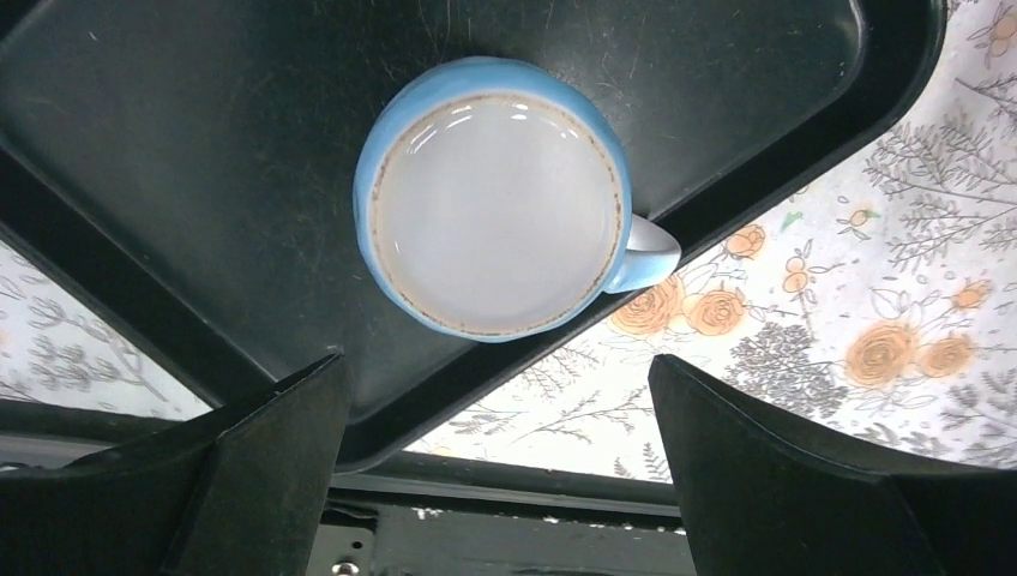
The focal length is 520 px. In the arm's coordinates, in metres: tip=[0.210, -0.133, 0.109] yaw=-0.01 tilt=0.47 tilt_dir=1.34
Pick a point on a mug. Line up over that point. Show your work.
Mug: at (503, 234)
Where the gripper would land: (500, 339)
Gap right in the image ~ 0.001 m
Gap up in the image ~ 0.033 m
Image right, in the arm's axes = (cos(yaw), sin(yaw)) = (cos(-0.01), sin(-0.01)) = (1.000, -0.010)
Image up, in the arm's axes = (-sin(yaw), cos(yaw)) = (0.010, 1.000)
Move = gap right * image right + gap up * image up = 0.001 * (1.000, -0.010) + 0.033 * (0.010, 1.000) = (0.001, 0.033) m
Goal = tip + move = (0.210, -0.133) + (0.001, 0.033) = (0.211, -0.100) m
Length of the move = sqrt(0.001**2 + 0.033**2) = 0.033 m
Lined up before the move (within 0.02 m)? 0.033 >= 0.02, so no
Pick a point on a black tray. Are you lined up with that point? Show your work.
Black tray: at (188, 107)
Where the gripper would land: (500, 339)
Gap right in the image ~ -0.118 m
Gap up in the image ~ 0.063 m
Image right, in the arm's axes = (cos(yaw), sin(yaw)) = (cos(-0.01), sin(-0.01)) = (1.000, -0.010)
Image up, in the arm's axes = (-sin(yaw), cos(yaw)) = (0.010, 1.000)
Move = gap right * image right + gap up * image up = -0.118 * (1.000, -0.010) + 0.063 * (0.010, 1.000) = (-0.117, 0.064) m
Goal = tip + move = (0.210, -0.133) + (-0.117, 0.064) = (0.093, -0.069) m
Length of the move = sqrt((-0.117)**2 + 0.064**2) = 0.133 m
Lined up (within 0.02 m)? 0.133 >= 0.02, so no
